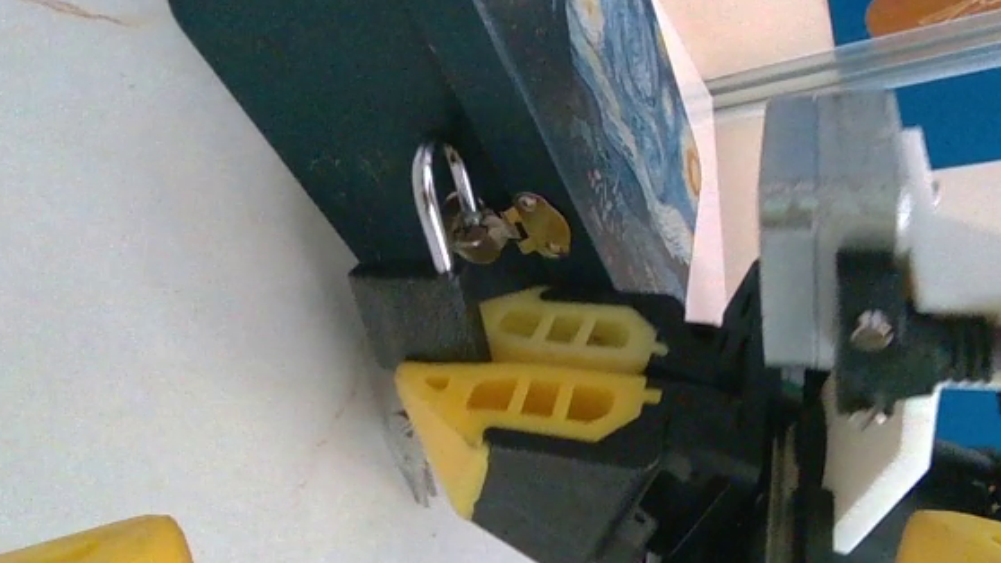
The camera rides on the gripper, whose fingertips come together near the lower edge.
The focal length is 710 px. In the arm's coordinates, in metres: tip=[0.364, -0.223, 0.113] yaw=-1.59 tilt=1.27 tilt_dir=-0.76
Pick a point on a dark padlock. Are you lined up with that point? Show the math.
Dark padlock: pixel (418, 309)
Going straight down, the gripper lands at: (85, 540)
Offset right in the picture ≈ 0.048 m
Offset up in the picture ≈ 0.053 m
Picture right, in the arm's axes = (cos(yaw), sin(yaw)) = (cos(-1.59), sin(-1.59)) = (-0.019, -1.000)
Picture up, in the arm's axes = (-sin(yaw), cos(yaw)) = (1.000, -0.019)
Move = offset right × picture right + offset up × picture up = 0.048 × (-0.019, -1.000) + 0.053 × (1.000, -0.019) = (0.052, -0.049) m
New position = tip + move = (0.364, -0.223) + (0.052, -0.049) = (0.416, -0.272) m
Distance to move = √(0.052² + (-0.049)²) = 0.071 m
Lined up (within 0.02 m)? 0.071 ≥ 0.02, so no
